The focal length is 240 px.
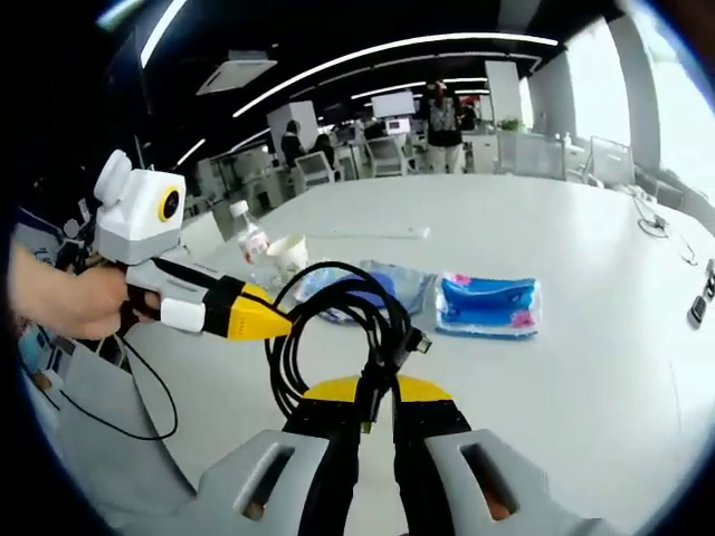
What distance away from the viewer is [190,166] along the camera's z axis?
3619mm

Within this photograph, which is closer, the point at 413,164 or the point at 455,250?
the point at 455,250

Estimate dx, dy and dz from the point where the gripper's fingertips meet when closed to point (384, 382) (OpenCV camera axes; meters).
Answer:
(-0.005, 0.004, -0.010)

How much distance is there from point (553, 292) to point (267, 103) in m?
6.024

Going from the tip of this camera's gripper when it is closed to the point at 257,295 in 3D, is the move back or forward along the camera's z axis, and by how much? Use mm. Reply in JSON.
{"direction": "forward", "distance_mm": 41}

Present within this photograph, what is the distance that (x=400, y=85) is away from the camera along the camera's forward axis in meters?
3.967

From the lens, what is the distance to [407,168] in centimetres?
261.0

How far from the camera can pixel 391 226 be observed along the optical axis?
558 mm

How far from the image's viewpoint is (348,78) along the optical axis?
12.961ft

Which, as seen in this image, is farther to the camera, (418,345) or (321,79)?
(321,79)

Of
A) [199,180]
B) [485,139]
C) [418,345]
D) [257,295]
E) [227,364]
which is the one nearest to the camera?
[418,345]

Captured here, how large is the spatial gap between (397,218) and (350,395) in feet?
1.808

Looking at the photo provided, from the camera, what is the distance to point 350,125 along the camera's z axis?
10.390 feet

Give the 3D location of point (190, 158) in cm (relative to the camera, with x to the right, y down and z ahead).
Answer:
(-403.6, -254.6, 360.6)

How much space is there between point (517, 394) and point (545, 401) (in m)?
0.034

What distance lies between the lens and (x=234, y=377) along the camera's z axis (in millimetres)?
263

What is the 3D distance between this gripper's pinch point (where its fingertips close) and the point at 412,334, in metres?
0.023

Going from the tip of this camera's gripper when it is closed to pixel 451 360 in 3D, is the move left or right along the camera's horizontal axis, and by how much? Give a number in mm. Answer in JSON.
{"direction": "right", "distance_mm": 76}

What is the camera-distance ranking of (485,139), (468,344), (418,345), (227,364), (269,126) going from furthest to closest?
(269,126) → (485,139) → (227,364) → (468,344) → (418,345)

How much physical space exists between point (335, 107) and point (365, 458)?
4071 mm

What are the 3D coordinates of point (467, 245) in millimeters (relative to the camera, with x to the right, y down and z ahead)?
(183, -53, 426)

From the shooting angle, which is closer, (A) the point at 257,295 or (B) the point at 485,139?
(A) the point at 257,295

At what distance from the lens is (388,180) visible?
98.0cm

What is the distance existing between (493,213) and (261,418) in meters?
0.611

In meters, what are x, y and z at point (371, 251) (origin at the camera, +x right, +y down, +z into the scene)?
(-0.002, -0.042, 0.473)

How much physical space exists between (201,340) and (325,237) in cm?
37.9

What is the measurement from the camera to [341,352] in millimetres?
279
